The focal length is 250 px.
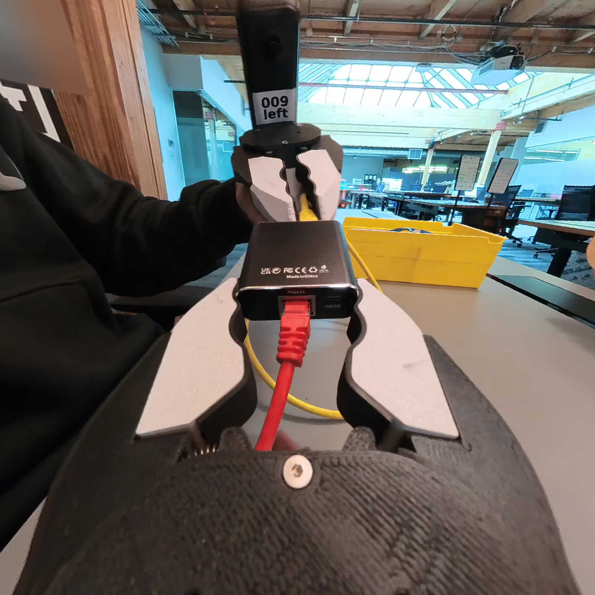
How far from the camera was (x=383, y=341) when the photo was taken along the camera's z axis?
0.09m

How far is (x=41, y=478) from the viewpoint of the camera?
0.579 ft

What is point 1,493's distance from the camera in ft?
0.54

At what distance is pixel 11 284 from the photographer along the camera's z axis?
209 mm

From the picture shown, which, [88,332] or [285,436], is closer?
[285,436]

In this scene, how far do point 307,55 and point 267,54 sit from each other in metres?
5.66

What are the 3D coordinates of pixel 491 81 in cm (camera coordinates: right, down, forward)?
(318.7, -356.0, 411.1)

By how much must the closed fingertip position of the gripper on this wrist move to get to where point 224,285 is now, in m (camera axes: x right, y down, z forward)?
(-0.035, 0.002, -0.026)

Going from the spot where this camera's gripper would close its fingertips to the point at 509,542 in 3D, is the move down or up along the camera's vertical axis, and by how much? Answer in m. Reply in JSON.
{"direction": "down", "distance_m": 0.051}

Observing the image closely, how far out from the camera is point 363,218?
645 millimetres

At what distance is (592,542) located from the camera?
0.453 feet

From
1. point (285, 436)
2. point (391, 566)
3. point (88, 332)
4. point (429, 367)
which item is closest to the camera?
point (391, 566)

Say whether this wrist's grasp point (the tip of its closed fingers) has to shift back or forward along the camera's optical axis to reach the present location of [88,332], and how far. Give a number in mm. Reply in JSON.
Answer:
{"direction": "forward", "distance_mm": 107}

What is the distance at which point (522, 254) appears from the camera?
158.97 inches

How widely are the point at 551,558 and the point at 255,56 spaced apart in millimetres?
277

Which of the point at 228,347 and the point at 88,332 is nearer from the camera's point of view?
the point at 228,347

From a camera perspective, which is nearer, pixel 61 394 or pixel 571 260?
pixel 61 394

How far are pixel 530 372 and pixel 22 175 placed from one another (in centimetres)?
58.7

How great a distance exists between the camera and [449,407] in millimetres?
66

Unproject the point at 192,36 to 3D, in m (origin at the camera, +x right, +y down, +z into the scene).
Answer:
(-1.700, -4.220, 4.035)

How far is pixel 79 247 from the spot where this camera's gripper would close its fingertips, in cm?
35.3

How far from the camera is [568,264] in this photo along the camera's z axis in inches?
81.87

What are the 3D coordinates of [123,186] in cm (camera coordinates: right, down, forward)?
(-25.8, -16.5, 37.0)

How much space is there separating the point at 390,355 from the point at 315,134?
21.3cm

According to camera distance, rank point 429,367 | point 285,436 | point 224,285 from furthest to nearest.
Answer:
1. point 285,436
2. point 224,285
3. point 429,367

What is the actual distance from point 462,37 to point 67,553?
20.993 feet

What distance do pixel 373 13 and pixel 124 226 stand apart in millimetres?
5888
